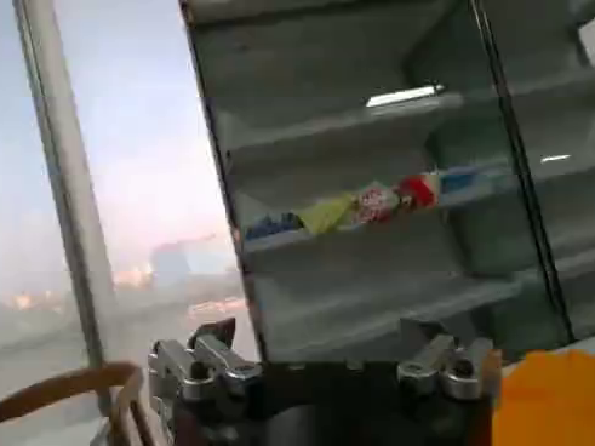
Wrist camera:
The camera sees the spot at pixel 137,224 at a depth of 1776 millimetres.
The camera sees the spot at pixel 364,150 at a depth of 1719 millimetres.
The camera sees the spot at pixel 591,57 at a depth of 1582 millimetres.
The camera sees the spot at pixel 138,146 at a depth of 1801 millimetres.
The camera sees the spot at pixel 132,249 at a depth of 1766 millimetres.
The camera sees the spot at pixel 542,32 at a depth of 1510 millimetres.
